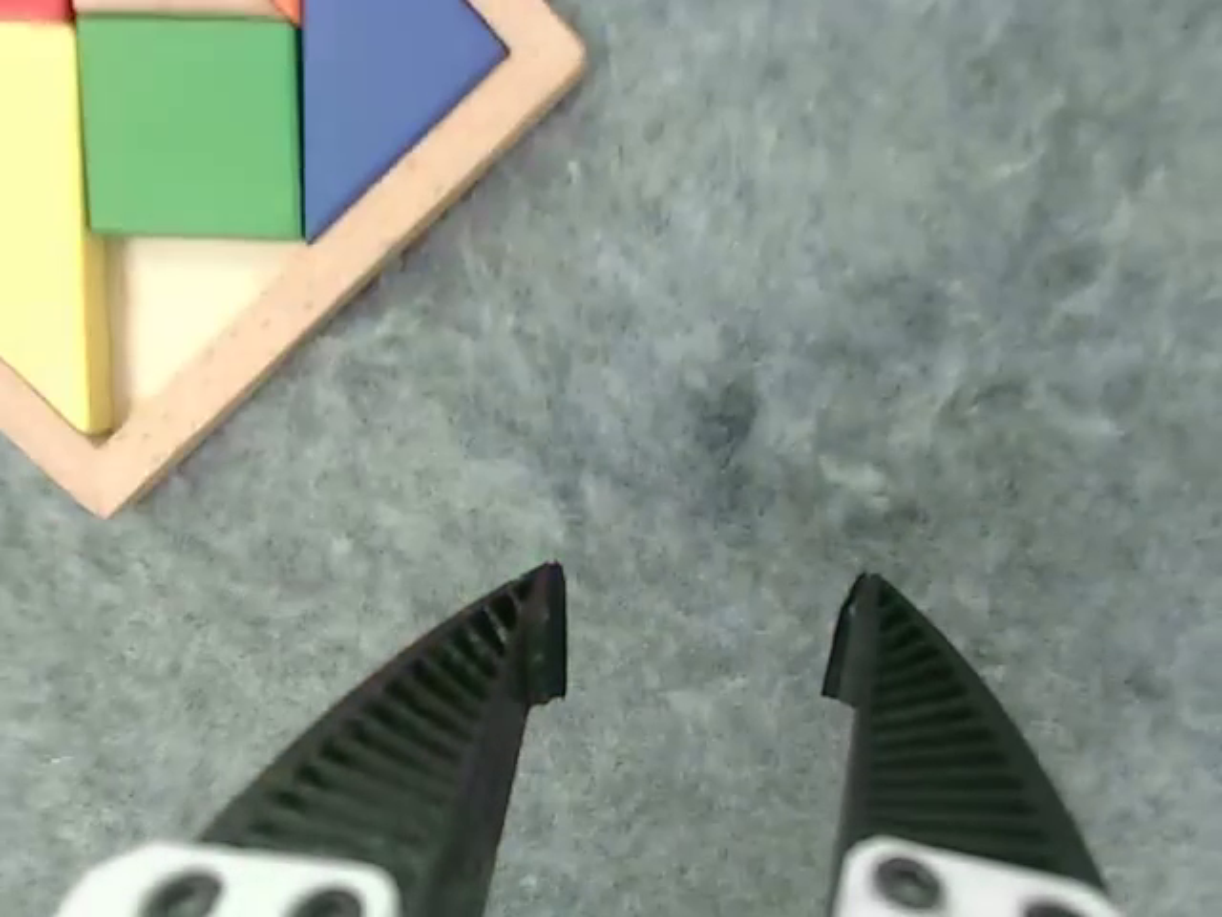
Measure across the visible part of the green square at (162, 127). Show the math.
True size ≈ 3.7 cm
Opposite edges: (84, 127), (298, 127)
Size in the image = 298 - 84 = 214 px
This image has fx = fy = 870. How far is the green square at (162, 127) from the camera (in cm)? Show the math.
Depth = focal length · true size / size in the image = 870 · 3.7 / 214 = 15.0 cm
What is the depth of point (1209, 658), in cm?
18.7
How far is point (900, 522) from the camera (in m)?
0.178
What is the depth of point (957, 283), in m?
0.171
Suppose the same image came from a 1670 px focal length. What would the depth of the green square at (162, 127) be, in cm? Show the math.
Depth = focal length · true size / size in the image = 1670 · 3.7 / 214 = 28.9 cm
